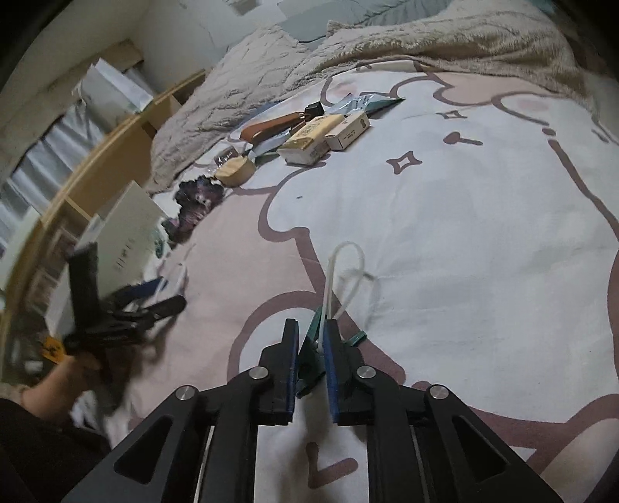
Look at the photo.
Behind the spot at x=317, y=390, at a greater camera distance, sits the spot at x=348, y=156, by eleven centimetres.
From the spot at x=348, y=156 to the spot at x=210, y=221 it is twenty centimetres.
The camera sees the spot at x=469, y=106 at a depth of seventeen centimetres.
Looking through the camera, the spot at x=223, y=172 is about thirty-four centimetres away.
